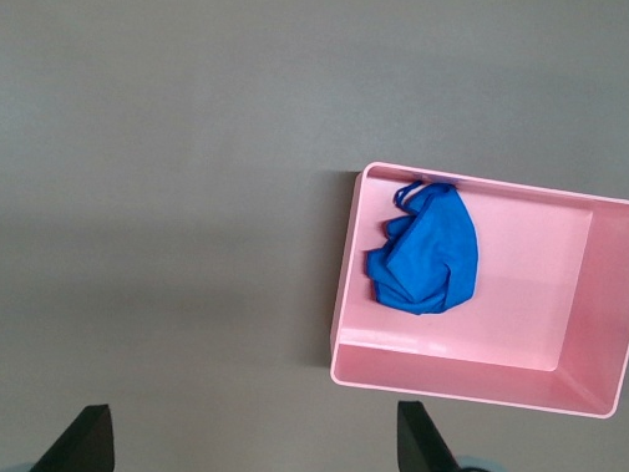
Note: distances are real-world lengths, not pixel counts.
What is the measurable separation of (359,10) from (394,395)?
48.6 centimetres

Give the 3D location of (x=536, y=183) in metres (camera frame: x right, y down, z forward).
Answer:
(0.276, -0.065, 0.616)

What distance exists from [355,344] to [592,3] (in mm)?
504

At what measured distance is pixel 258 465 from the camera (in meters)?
0.644

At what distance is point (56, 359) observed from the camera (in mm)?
606

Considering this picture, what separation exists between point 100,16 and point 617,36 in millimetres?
620

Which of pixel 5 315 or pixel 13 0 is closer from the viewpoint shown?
pixel 13 0

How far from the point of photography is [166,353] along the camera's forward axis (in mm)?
614

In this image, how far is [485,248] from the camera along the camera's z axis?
0.622 meters

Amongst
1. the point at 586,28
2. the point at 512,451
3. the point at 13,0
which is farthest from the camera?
the point at 512,451

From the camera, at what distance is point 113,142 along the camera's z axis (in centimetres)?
57.4

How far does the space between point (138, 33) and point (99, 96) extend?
0.294ft

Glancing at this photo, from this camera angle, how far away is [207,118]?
0.578 metres

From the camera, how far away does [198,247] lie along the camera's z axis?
59.8 centimetres

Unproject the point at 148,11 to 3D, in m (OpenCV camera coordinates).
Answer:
(-0.196, -0.266, 0.557)

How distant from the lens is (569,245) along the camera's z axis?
62.8 cm

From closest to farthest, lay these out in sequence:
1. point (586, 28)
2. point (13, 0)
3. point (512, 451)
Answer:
point (13, 0), point (586, 28), point (512, 451)

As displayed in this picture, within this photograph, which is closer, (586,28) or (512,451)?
(586,28)

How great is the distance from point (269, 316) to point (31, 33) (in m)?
0.449

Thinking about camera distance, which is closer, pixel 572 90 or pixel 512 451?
pixel 572 90

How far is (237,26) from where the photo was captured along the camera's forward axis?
1.858 ft

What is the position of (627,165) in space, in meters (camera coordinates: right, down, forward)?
(0.389, -0.089, 0.619)

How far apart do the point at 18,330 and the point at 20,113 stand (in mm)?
275
